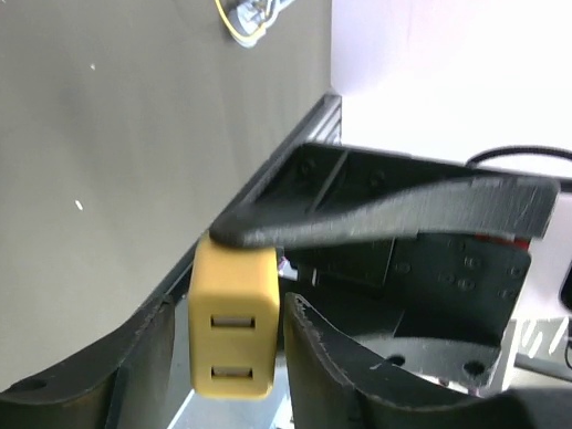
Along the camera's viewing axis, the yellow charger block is one hundred eighteen millimetres out.
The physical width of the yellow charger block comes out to twenty-five millimetres.
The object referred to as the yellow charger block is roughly forty-five millimetres long.
